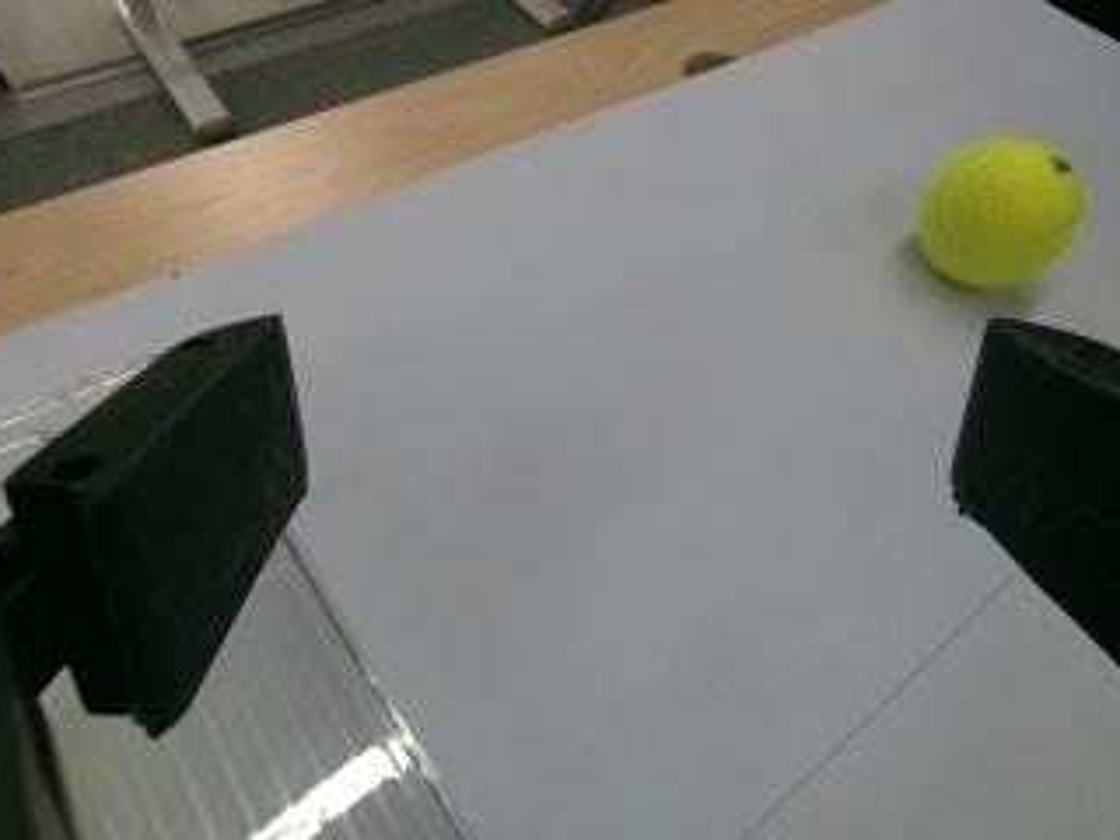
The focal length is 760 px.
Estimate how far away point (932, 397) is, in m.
0.321
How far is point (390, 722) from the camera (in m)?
0.225
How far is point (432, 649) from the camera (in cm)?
23.8
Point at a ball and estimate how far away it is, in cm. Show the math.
Location: (999, 211)
Opposite edges: (945, 160), (1049, 264)
Apparent size = √((1049 - 945)² + (264 - 160)²) = 147 px
Physical size ≈ 6.4 cm
Distance from the camera = focal length · physical size / apparent size = 760 · 6.4 / 147 = 33.1 cm
